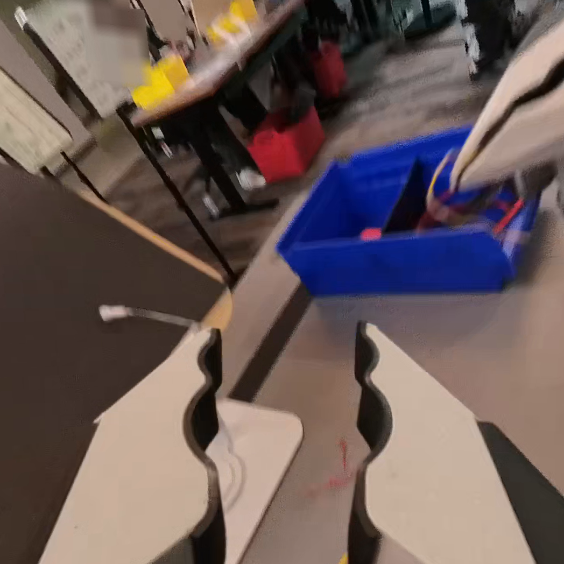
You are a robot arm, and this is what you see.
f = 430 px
[INFO] farther from camera (the spot at (325,183) vs the spot at (224,233)): The spot at (224,233).
[INFO] farther from camera (the spot at (251,20) vs the spot at (563,393)): The spot at (251,20).
[INFO] farther from camera (the spot at (481,191) vs the spot at (278,531)): The spot at (481,191).
[INFO] the spot at (233,393) z distance from camera: 23.1 inches.
[INFO] 3D distance between the spot at (224,233) and the spot at (325,183): 84.1 inches.
[INFO] range the spot at (563,393) to the spot at (278,531): 11.8 inches.
[INFO] 3D distance between the spot at (481,191) and the spot at (233,393): 16.8 inches.
